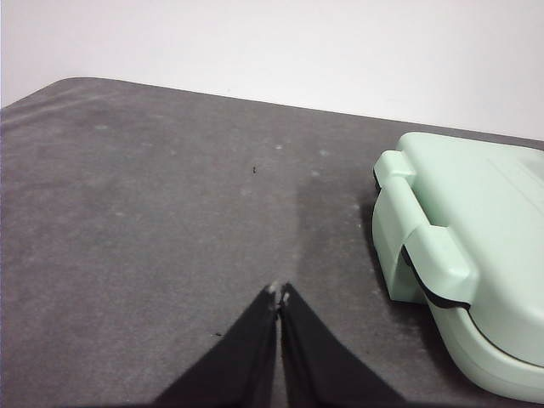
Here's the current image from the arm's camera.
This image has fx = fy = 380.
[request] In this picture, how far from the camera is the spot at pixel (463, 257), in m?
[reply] 0.228 meters.
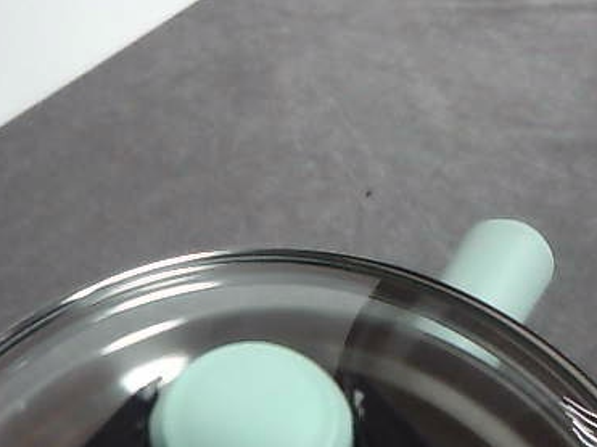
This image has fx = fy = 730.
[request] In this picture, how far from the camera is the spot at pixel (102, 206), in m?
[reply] 0.471 meters.
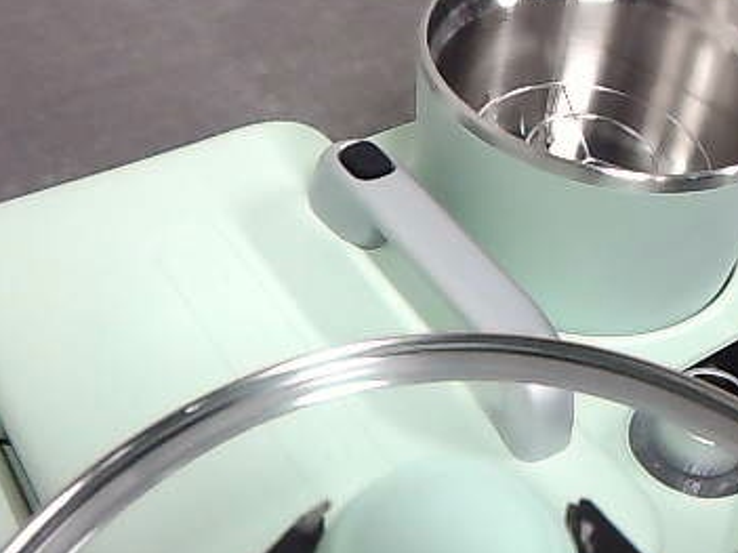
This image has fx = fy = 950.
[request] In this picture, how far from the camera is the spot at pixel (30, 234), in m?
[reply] 0.373 meters.
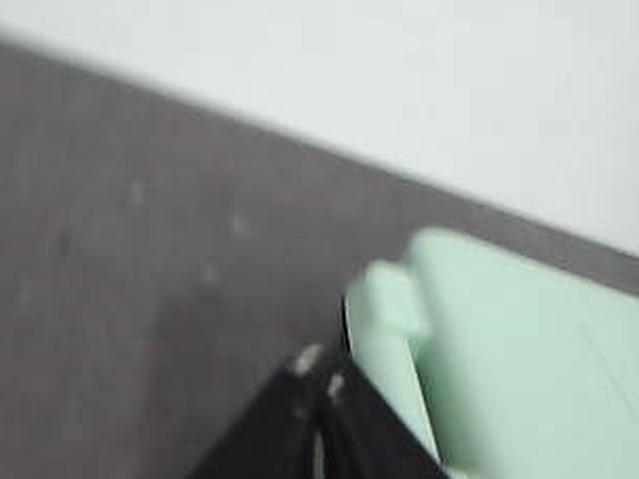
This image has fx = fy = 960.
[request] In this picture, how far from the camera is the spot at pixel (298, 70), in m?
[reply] 0.719 meters.
